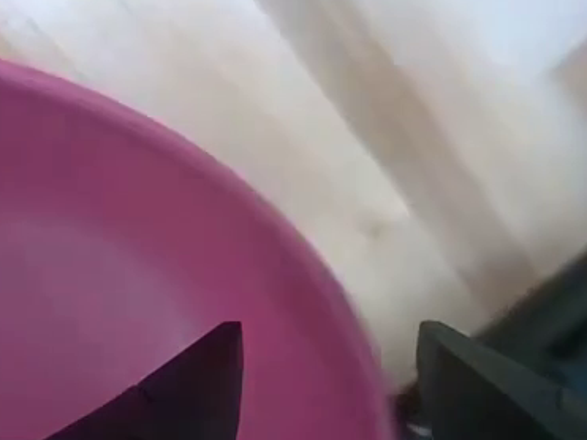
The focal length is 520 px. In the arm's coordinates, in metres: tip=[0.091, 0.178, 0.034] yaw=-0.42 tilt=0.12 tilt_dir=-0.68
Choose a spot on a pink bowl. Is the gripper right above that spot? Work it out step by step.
Pink bowl: pixel (21, 242)
Where the gripper would land: (293, 237)
Offset right in the image ≈ -0.076 m
Offset up in the image ≈ 0.009 m
Image right, in the arm's axes = (cos(yaw), sin(yaw)) = (cos(-0.42), sin(-0.42)) = (0.913, -0.408)
Image up, in the arm's axes = (-sin(yaw), cos(yaw)) = (0.408, 0.913)
Move = offset right * image right + offset up * image up = -0.076 * (0.913, -0.408) + 0.009 * (0.408, 0.913) = (-0.066, 0.039) m
Target = tip + move = (0.091, 0.178) + (-0.066, 0.039) = (0.025, 0.217) m
Length of the move = sqrt((-0.066)^2 + 0.039^2) = 0.077 m
Lined up (within 0.02 m)? 0.077 >= 0.02, so no
